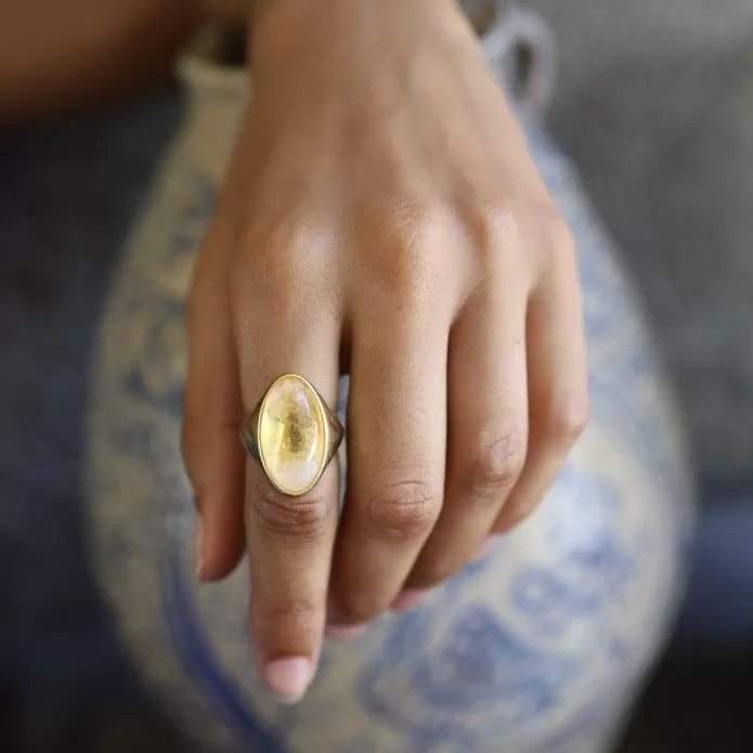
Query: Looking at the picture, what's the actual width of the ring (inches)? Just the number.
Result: 0.8
